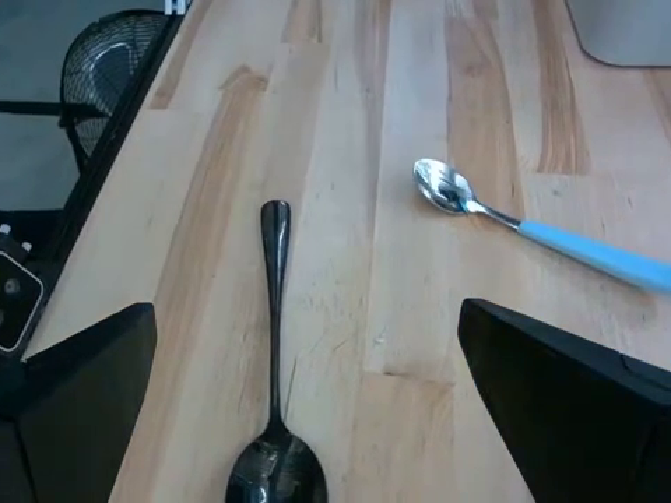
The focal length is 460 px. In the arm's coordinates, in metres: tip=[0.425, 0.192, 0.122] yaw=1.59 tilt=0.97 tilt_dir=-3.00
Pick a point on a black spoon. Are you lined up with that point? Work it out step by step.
Black spoon: at (277, 365)
Where the gripper would land if lowered straight down: (344, 440)
Offset right in the image ≈ -0.031 m
Offset up in the image ≈ 0.036 m
Image right, in the arm's axes = (cos(yaw), sin(yaw)) = (cos(1.59), sin(1.59)) = (-0.019, 1.000)
Image up, in the arm's axes = (-sin(yaw), cos(yaw)) = (-1.000, -0.019)
Move = offset right × image right + offset up × image up = -0.031 × (-0.019, 1.000) + 0.036 × (-1.000, -0.019) = (-0.035, -0.032) m
Goal = tip + move = (0.425, 0.192) + (-0.035, -0.032) = (0.390, 0.160) m
Length of the move = √((-0.035)² + (-0.032)²) = 0.047 m
Lined up (within 0.02 m)? 0.047 ≥ 0.02, so no
